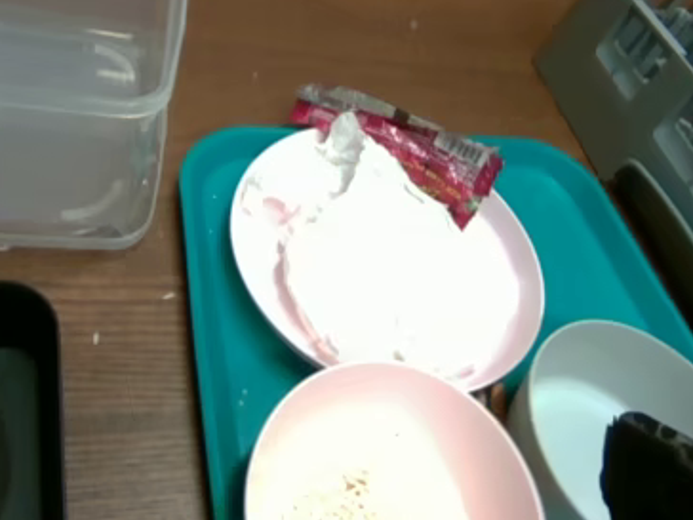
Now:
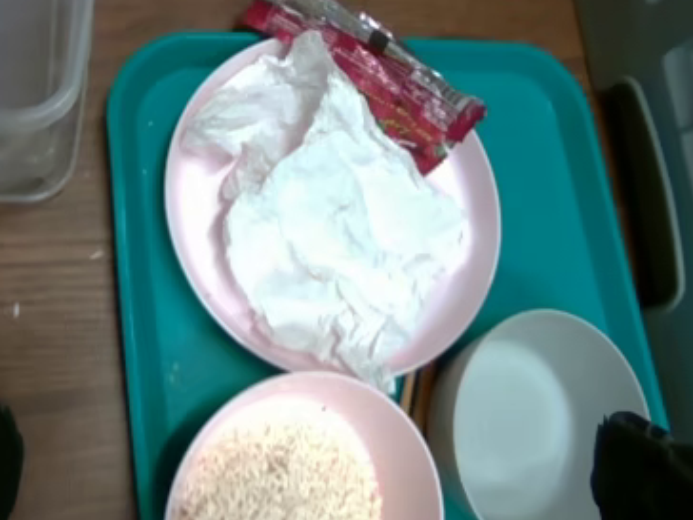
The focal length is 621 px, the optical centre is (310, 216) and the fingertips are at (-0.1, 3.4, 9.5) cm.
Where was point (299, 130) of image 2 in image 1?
[343, 189]
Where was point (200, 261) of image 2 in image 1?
[267, 300]
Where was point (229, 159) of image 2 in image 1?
[284, 216]
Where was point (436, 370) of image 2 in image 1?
[505, 401]
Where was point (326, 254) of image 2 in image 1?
[384, 283]
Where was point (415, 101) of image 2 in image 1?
[441, 163]
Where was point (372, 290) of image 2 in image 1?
[431, 321]
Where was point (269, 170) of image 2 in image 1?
[320, 213]
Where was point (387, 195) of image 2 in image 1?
[430, 231]
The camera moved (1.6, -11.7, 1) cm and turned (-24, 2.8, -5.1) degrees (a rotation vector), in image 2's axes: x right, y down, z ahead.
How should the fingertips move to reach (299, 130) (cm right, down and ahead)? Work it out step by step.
In image 1: (343, 189)
Lens distortion: small
Without the rotation = (343, 189) rotated by (24, -2.8, 5.1) degrees = (329, -91)
Shift in y = -91 - 130 = -221 px
Pixels from centre = -91 - 216 = -307 px
Depth = (focal length * move down - pixels from centre * move ahead) / shift = (621 * (-11.7) - (-307) * 1) / (-221) = (-7265.7 - (-307)) / (-221) = -6958.7 / (-221) = 31.5 cm
Right of the camera = (x - centre x) * depth / focal length = (299 - 310) * 31.5 / 621 = -0.6 cm
Down from the camera = (y - centre y) * depth / focal length = (130 - 216) * 31.5 / 621 = -4.4 cm
From the fingertips = (right, down, depth) - fingertips = (-0.6, -4.4, 31.5) - (-0.1, 3.4, 9.5) = (-0.5, -7.8, 22.0) cm
Would the fingertips close on that exact spot? no
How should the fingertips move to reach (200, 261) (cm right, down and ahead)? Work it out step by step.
In image 1: (267, 300)
Lens distortion: small
Without the rotation = (267, 300) rotated by (24, -2.8, 5.1) degrees = (238, 29)
Shift in y = 29 - 261 = -232 px
Pixels from centre = 29 - 216 = -187 px
Depth = (focal length * move down - pixels from centre * move ahead) / shift = (621 * (-11.7) - (-187) * 1) / (-232) = (-7265.7 - (-187)) / (-232) = -7078.7 / (-232) = 30.5 cm
Right of the camera = (x - centre x) * depth / focal length = (200 - 310) * 30.5 / 621 = -5.4 cm
Down from the camera = (y - centre y) * depth / focal length = (261 - 216) * 30.5 / 621 = 2.2 cm
From the fingertips = (right, down, depth) - fingertips = (-5.4, 2.2, 30.5) - (-0.1, 3.4, 9.5) = (-5.3, -1.2, 21.0) cm
Would the fingertips close on that exact spot? no
